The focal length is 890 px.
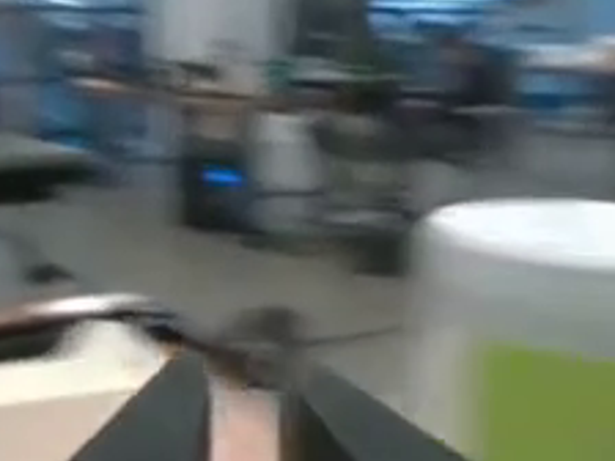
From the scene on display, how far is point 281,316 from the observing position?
0.81 metres

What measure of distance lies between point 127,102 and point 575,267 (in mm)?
4587

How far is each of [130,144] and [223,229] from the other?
67.4 centimetres

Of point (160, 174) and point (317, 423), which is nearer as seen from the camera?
point (317, 423)

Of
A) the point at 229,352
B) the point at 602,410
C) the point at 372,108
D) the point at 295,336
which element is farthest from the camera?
the point at 372,108

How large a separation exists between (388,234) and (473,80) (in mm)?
905

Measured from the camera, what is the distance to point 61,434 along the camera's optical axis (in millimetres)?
499

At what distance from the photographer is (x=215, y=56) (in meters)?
4.64

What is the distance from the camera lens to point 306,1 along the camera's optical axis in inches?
181.29

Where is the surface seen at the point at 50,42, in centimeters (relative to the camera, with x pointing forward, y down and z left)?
(460.4, -99.7, 136.0)

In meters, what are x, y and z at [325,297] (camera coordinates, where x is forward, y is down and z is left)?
(3.943, 0.292, -0.064)

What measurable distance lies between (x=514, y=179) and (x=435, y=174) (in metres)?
0.40

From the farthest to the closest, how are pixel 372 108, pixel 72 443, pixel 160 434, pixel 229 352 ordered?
pixel 372 108 > pixel 229 352 > pixel 72 443 > pixel 160 434

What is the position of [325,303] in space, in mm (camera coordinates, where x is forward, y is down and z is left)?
(3849, 309, -63)

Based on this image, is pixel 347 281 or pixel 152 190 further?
pixel 152 190

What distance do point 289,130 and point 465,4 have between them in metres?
1.07

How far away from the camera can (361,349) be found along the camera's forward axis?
3.34 metres

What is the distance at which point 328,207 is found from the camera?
183.03 inches

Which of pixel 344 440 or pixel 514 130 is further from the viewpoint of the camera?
pixel 514 130

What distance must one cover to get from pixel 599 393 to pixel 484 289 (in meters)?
0.04

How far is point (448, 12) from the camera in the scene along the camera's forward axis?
15.175 feet

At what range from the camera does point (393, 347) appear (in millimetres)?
3348

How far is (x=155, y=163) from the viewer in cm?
472.5
